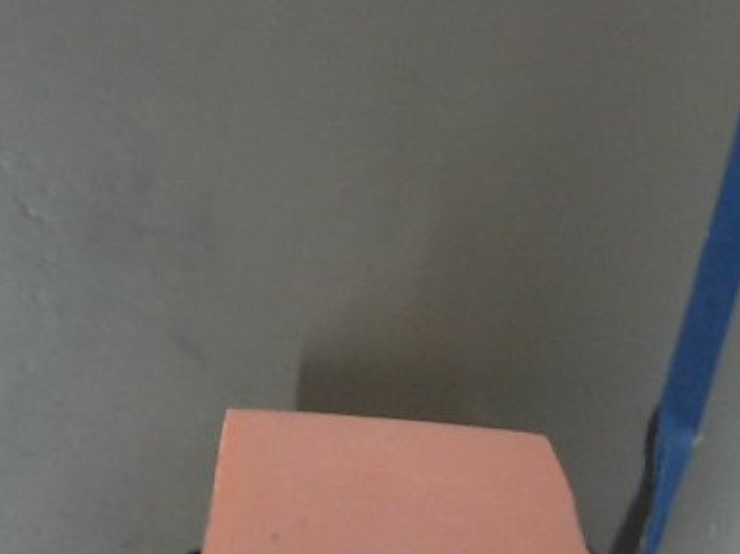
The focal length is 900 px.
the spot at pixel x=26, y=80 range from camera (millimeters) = 178
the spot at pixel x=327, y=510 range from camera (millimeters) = 141
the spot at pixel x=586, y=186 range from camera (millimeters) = 188
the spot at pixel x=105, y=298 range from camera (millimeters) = 188
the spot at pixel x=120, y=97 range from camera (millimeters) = 180
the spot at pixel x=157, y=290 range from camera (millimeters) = 188
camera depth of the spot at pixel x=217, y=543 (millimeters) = 129
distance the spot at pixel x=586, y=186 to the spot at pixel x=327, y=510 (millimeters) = 89
